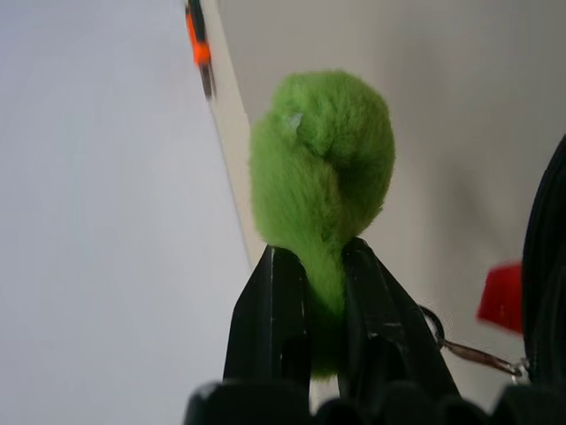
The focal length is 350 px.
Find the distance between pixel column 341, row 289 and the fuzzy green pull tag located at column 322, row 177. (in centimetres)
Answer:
Approximately 2.3 cm.
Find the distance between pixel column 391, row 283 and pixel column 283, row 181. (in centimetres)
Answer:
Approximately 3.0 cm.
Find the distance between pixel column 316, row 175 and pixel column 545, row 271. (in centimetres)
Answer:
Approximately 7.1 cm.
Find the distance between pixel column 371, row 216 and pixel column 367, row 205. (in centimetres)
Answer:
Approximately 0.3 cm.
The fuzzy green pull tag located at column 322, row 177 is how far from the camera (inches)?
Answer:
Approximately 2.9 in.
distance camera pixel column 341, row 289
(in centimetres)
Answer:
Approximately 7.1 cm.
